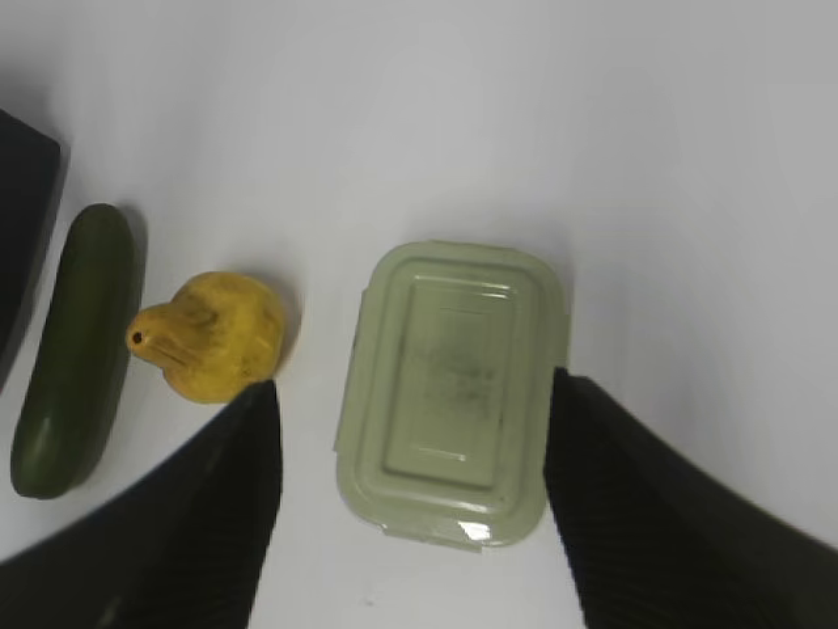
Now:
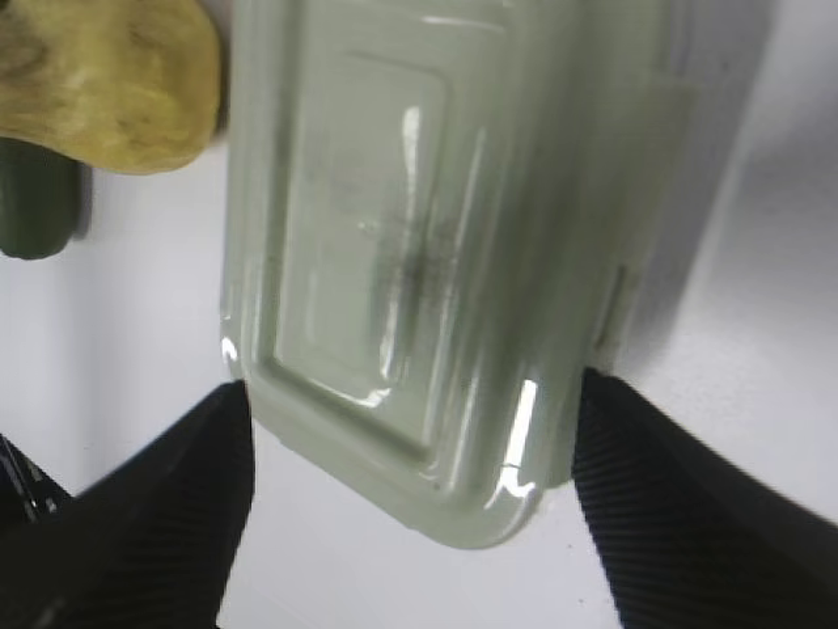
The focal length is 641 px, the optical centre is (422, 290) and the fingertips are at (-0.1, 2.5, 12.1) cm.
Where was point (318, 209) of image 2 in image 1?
[421, 375]
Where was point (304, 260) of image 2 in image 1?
[411, 403]
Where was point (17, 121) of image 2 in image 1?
[184, 354]
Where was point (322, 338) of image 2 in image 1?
[423, 443]
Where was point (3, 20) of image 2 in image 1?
[187, 299]
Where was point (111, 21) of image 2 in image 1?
[256, 303]
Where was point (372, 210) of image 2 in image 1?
[452, 370]
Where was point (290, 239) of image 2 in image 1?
[402, 393]
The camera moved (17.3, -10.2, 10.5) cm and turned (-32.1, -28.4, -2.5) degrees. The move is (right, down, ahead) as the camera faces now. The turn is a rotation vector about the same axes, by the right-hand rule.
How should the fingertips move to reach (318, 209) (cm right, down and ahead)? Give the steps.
In image 1: (421, 375)
Lens distortion: small
With the camera's turn undone = (421, 375) rotated by (32.1, 28.4, 2.5) degrees = (800, -19)
Parallax in x = 800 − 318 = 482 px
Pixels from centre = 800 − 422 = 378 px
Depth = (focal length × move right − pixels from centre × move ahead) ÷ parallax = (641 × 17.3 − 378 × 10.5) ÷ 482 = (11089.3 − 3969) ÷ 482 = 7120.3 ÷ 482 = 14.8 cm
Right of the camera = (x − centre x) × depth ÷ focal length = (318 − 422) × 14.8 ÷ 641 = -2.4 cm
Down from the camera = (y − centre y) × depth ÷ focal length = (209 − 290) × 14.8 ÷ 641 = -1.9 cm
From the fingertips = (right, down, depth) − fingertips = (-2.4, -1.9, 14.8) − (-0.1, 2.5, 12.1) = (-2.3, -4.4, 2.7) cm
Is that point where the fingertips would close? no
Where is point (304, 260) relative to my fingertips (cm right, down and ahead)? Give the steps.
In image 1: (411, 403)
Lens distortion: small
With the camera's turn undone = (411, 403) rotated by (32.1, 28.4, 2.5) degrees = (779, 19)
Parallax in x = 779 − 304 = 475 px
Pixels from centre = 779 − 422 = 357 px
Depth = (focal length × move right − pixels from centre × move ahead) ÷ parallax = (641 × 17.3 − 357 × 10.5) ÷ 475 = (11089.3 − 3748.5) ÷ 475 = 7340.8 ÷ 475 = 15.5 cm
Right of the camera = (x − centre x) × depth ÷ focal length = (304 − 422) × 15.5 ÷ 641 = -2.9 cm
Down from the camera = (y − centre y) × depth ÷ focal length = (260 − 290) × 15.5 ÷ 641 = -0.7 cm
From the fingertips = (right, down, depth) − fingertips = (-2.9, -0.7, 15.5) − (-0.1, 2.5, 12.1) = (-2.8, -3.2, 3.4) cm
Is that point where the fingertips would close? no
